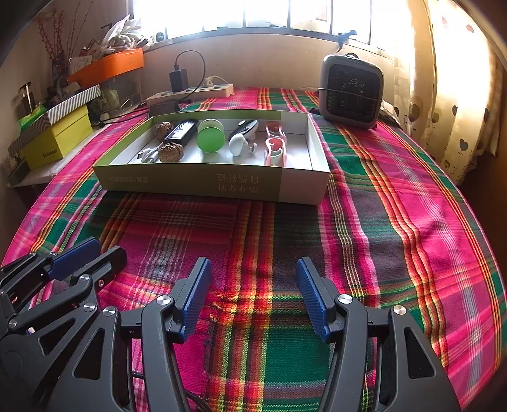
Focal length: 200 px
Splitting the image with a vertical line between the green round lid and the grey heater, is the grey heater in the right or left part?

right

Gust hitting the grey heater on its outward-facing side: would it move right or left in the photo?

left

